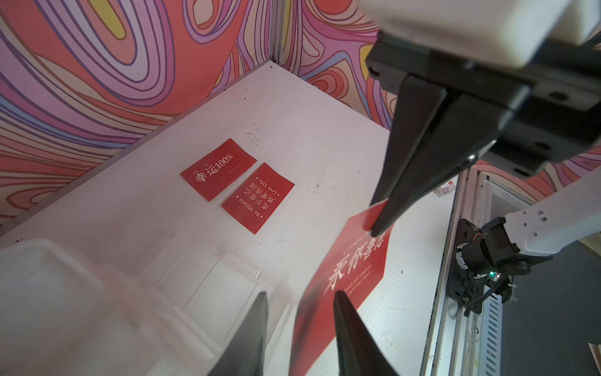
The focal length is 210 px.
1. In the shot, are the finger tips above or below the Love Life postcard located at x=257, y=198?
below
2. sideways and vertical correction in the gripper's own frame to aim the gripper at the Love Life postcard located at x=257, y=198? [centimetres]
left 9.9; down 15.0
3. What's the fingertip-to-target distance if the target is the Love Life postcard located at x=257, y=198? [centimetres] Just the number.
39.0
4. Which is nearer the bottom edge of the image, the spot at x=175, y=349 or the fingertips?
the spot at x=175, y=349
